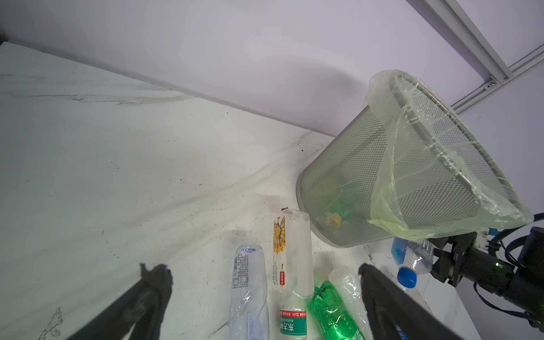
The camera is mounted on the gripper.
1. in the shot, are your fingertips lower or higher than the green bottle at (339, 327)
Higher
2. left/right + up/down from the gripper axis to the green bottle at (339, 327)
11.5 centimeters to the right, 26.9 centimeters down
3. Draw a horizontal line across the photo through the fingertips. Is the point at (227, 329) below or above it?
Below
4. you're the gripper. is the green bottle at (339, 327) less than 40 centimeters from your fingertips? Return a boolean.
True
